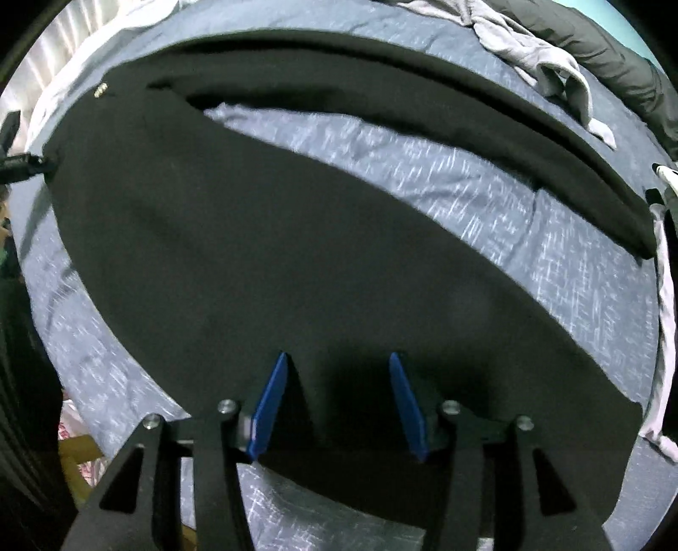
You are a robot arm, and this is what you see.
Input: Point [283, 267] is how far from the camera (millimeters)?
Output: 139
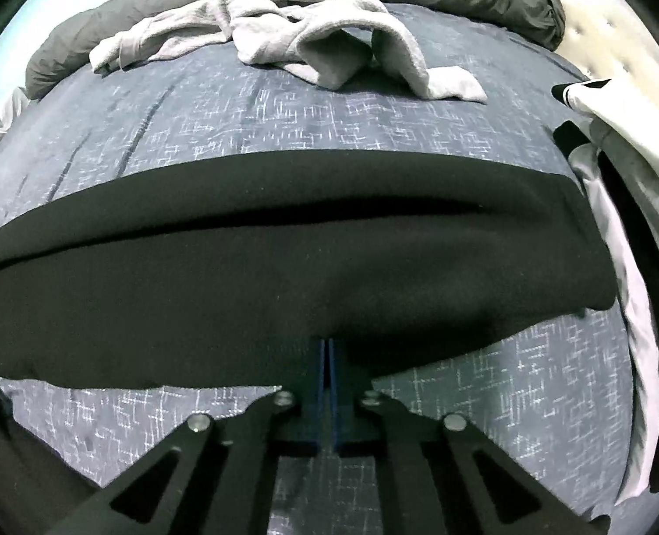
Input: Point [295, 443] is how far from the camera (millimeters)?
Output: 64
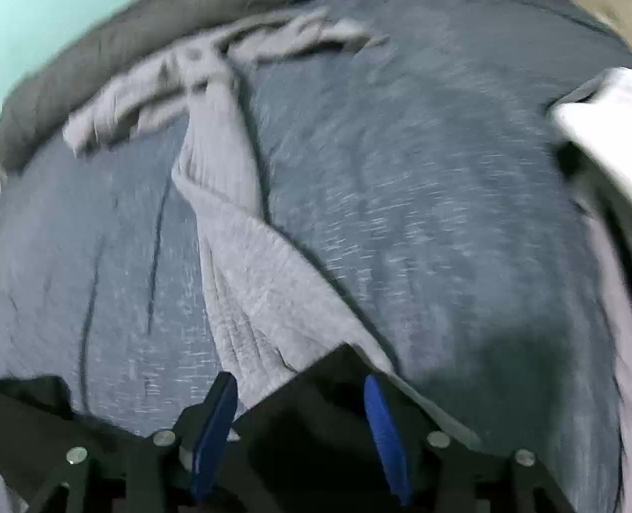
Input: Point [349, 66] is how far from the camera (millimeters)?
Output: 347
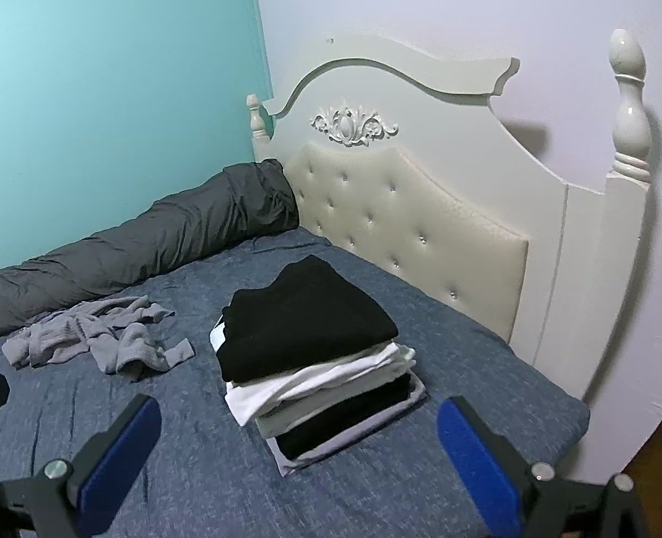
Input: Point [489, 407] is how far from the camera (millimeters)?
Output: 455
